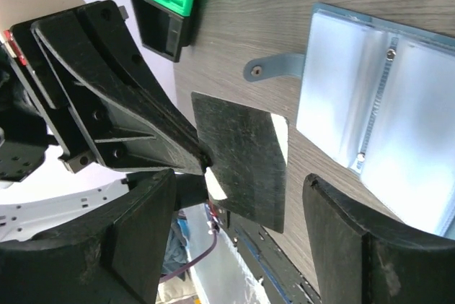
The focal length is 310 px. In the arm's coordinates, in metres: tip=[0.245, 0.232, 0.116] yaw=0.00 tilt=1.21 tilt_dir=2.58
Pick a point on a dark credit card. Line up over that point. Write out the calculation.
Dark credit card: pixel (245, 156)
Going straight down, the gripper lands at: (271, 170)
Offset right in the image ≈ -0.011 m
Offset up in the image ≈ 0.005 m
Image right, in the arm's axes = (cos(yaw), sin(yaw)) = (cos(0.00), sin(0.00)) = (1.000, 0.000)
Image up, in the arm's axes = (-sin(yaw), cos(yaw)) = (0.000, 1.000)
Move = offset right × image right + offset up × image up = -0.011 × (1.000, 0.000) + 0.005 × (0.000, 1.000) = (-0.011, 0.005) m
Target = tip + move = (0.245, 0.232) + (-0.011, 0.005) = (0.234, 0.237) m
Distance to move = √((-0.011)² + 0.005²) = 0.012 m
Already lined up (within 0.02 m)? 0.012 < 0.02, so yes
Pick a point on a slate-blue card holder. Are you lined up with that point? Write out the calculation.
Slate-blue card holder: pixel (433, 143)
Going straight down, the gripper lands at: (271, 170)
Offset right in the image ≈ 0.030 m
Offset up in the image ≈ 0.013 m
Image right, in the arm's axes = (cos(yaw), sin(yaw)) = (cos(0.00), sin(0.00)) = (1.000, 0.000)
Image up, in the arm's axes = (-sin(yaw), cos(yaw)) = (0.000, 1.000)
Move = offset right × image right + offset up × image up = 0.030 × (1.000, 0.000) + 0.013 × (0.000, 1.000) = (0.030, 0.013) m
Target = tip + move = (0.245, 0.232) + (0.030, 0.013) = (0.275, 0.245) m
Distance to move = √(0.030² + 0.013²) = 0.033 m
Lined up (within 0.02 m)? 0.033 ≥ 0.02, so no
